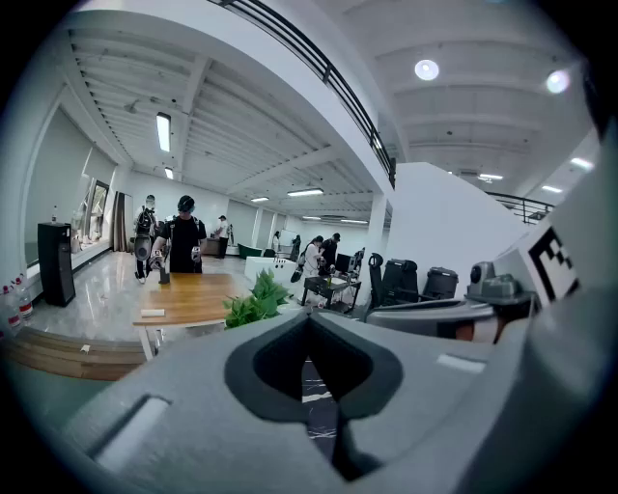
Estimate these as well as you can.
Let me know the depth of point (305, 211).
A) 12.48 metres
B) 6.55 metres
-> B) 6.55 metres
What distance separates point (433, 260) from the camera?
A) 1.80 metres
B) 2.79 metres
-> B) 2.79 metres
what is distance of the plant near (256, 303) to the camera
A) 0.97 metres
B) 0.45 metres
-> B) 0.45 metres
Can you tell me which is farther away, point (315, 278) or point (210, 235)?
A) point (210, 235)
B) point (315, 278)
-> A) point (210, 235)
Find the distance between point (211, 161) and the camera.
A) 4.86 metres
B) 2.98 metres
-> B) 2.98 metres
